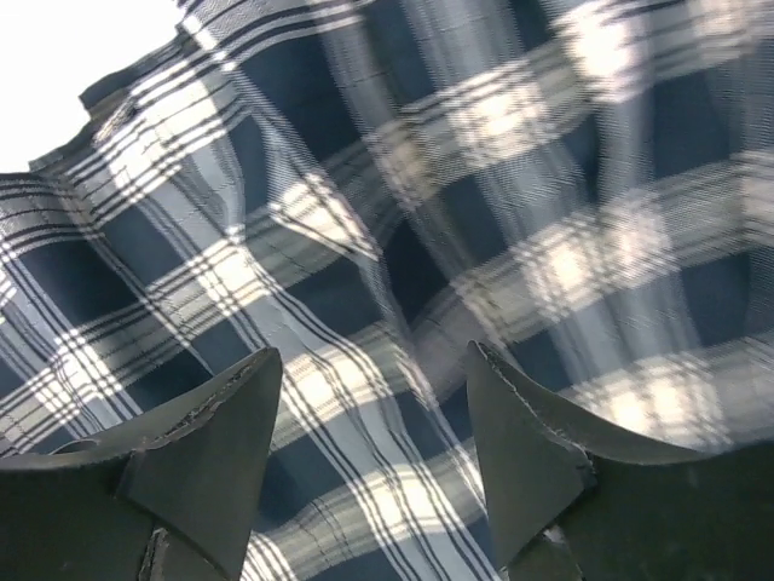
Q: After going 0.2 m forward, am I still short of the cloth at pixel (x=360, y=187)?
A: no
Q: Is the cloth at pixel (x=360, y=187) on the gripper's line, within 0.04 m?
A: yes
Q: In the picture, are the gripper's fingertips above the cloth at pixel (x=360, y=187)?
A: no
